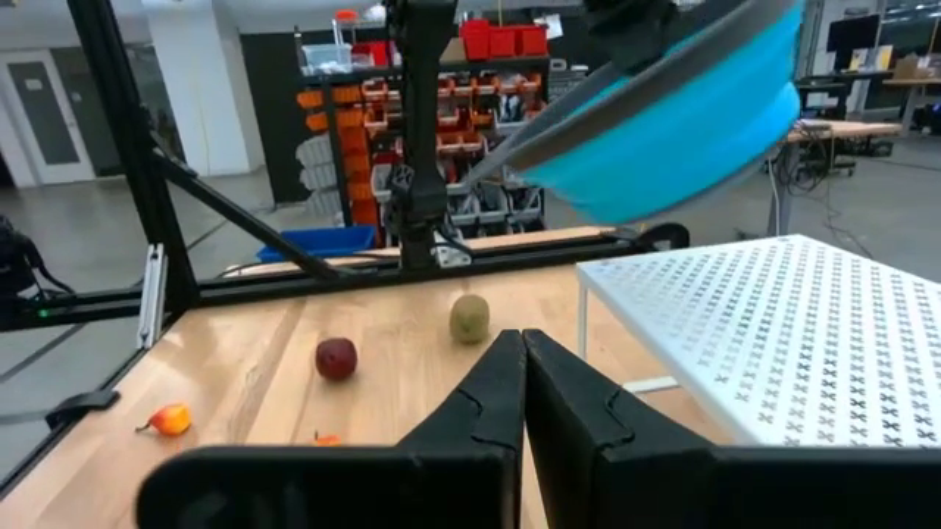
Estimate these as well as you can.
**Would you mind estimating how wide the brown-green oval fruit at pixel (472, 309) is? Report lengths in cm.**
about 4.5 cm

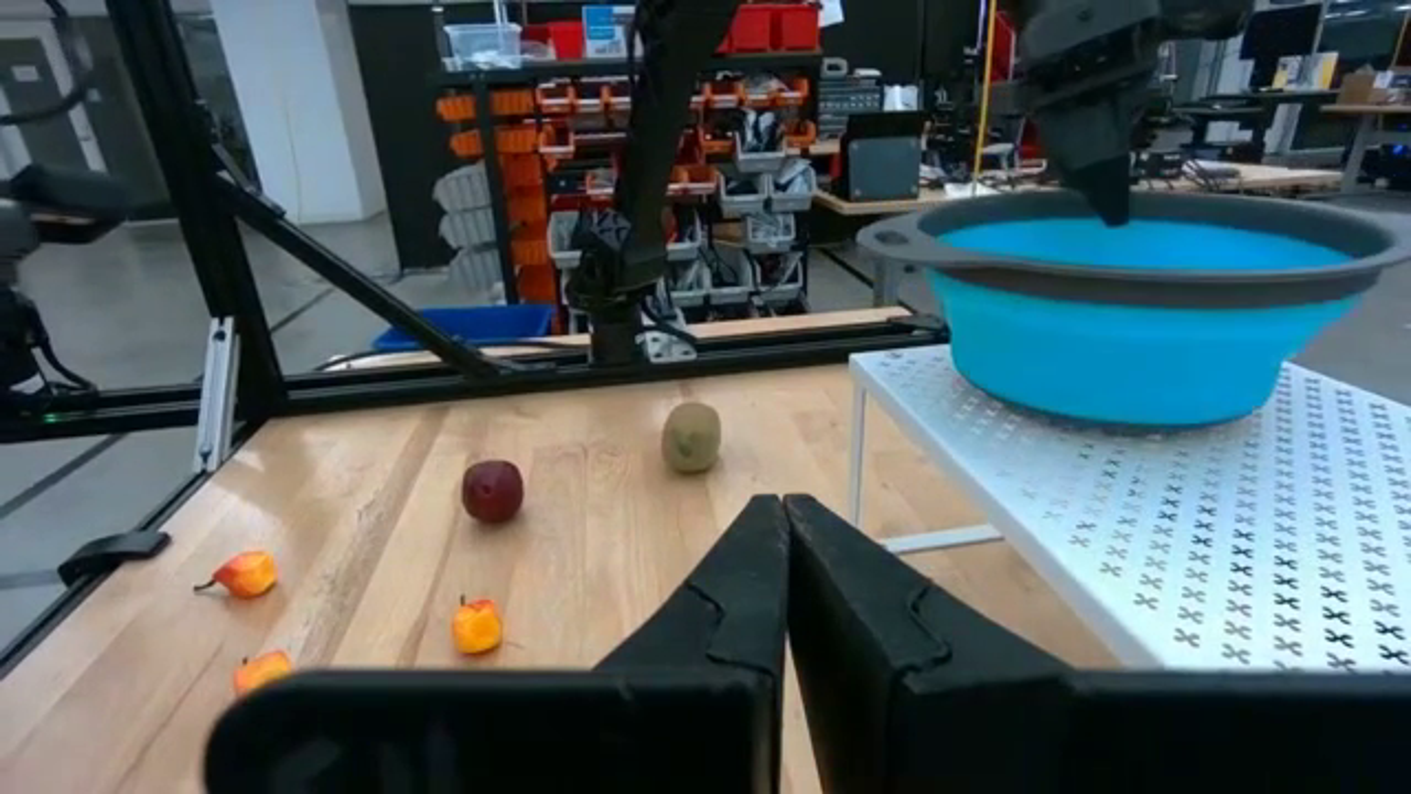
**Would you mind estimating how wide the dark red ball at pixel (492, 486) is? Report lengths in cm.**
about 4.3 cm

